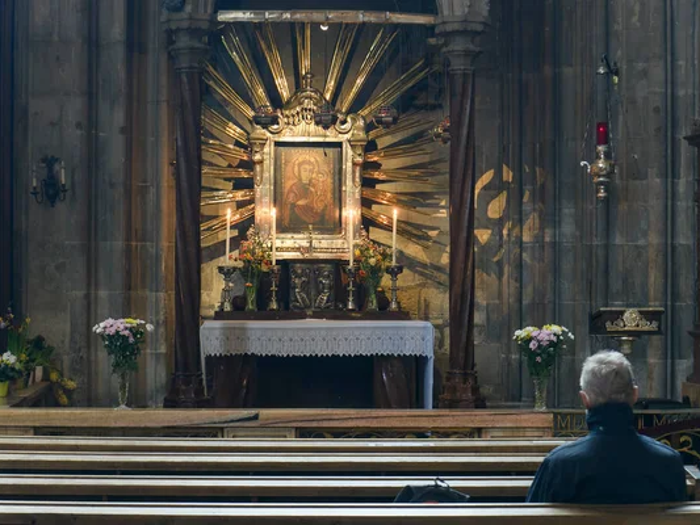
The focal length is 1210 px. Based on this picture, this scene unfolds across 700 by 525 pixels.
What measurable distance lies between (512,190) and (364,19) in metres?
2.90

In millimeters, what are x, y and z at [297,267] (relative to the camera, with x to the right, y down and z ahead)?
(-563, 49, 12995)

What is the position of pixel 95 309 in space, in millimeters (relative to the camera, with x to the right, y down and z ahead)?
(-2659, 487, 12632)

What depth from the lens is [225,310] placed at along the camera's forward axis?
40.1ft

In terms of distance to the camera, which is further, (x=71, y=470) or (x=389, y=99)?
(x=389, y=99)

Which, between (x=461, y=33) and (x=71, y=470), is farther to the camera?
(x=461, y=33)

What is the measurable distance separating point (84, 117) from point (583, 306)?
5.56m

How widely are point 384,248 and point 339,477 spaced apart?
7.78 meters

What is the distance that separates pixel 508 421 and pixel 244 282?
14.2ft

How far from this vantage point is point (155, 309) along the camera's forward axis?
1319 cm

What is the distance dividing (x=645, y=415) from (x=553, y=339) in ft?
4.64

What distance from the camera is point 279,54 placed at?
13.9m

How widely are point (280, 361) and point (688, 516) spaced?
922 cm

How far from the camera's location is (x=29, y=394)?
11.0 meters

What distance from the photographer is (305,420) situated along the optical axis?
8.87m

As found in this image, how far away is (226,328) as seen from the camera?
11669 mm

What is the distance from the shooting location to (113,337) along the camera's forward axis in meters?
10.5

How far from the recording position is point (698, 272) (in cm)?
1094

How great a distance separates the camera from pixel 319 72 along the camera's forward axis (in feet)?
45.8

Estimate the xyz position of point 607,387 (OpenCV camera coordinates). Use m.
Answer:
(0.95, 0.46, 4.46)

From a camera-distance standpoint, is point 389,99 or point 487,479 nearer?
point 487,479
